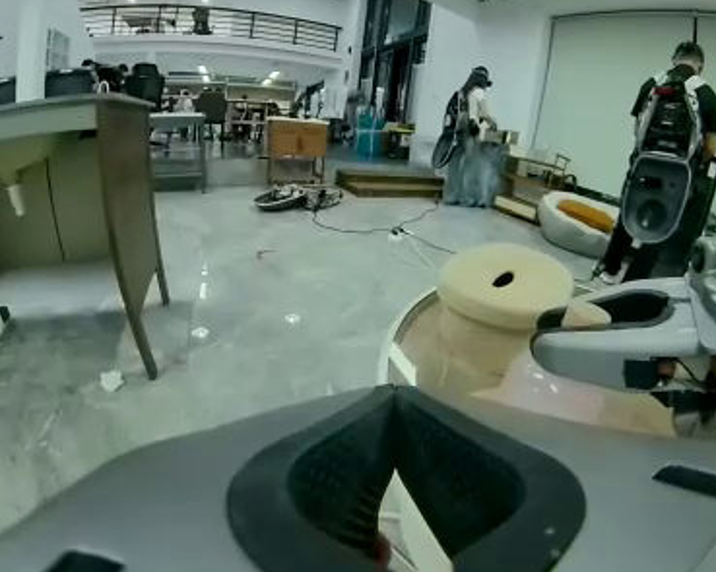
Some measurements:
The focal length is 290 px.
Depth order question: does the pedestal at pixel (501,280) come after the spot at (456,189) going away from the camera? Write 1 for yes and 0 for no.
0
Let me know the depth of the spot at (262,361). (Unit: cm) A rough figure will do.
Approximately 95 centimeters.
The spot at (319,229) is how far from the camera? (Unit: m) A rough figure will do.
Approximately 2.09 meters.
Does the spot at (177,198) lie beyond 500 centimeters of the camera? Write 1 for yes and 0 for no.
0
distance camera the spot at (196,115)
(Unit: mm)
Approximately 2471 millimeters.
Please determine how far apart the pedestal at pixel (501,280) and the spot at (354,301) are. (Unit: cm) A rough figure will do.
Approximately 97 centimeters.
